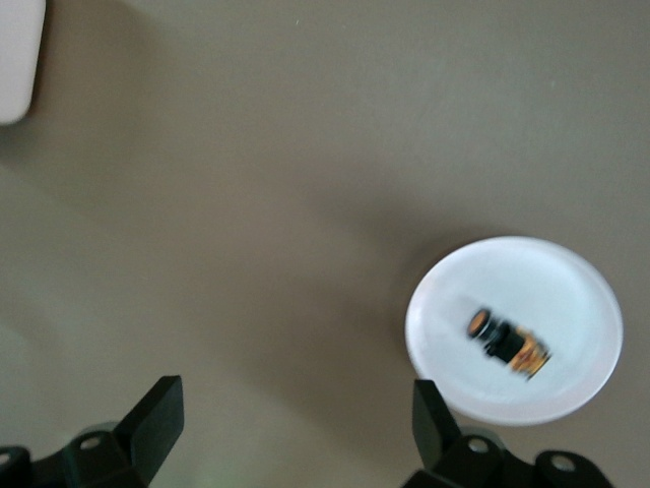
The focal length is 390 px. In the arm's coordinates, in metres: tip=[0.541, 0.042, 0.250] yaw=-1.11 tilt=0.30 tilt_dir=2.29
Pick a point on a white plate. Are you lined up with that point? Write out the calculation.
White plate: at (535, 284)
Spot straight below the gripper: (386, 258)
Gap right in the picture ≈ 0.139 m
Gap up in the picture ≈ -0.015 m
Picture right, in the arm's axes = (cos(yaw), sin(yaw)) = (cos(-1.11), sin(-1.11)) = (0.445, -0.896)
Picture up, in the arm's axes = (-sin(yaw), cos(yaw)) = (0.896, 0.445)
Move = gap right × picture right + gap up × picture up = 0.139 × (0.445, -0.896) + (-0.015) × (0.896, 0.445) = (0.048, -0.131) m
New position = tip + move = (0.541, 0.042) + (0.048, -0.131) = (0.589, -0.089) m
Distance to move = √(0.048² + (-0.131)²) = 0.140 m
Lined up (within 0.02 m)? 0.140 ≥ 0.02, so no
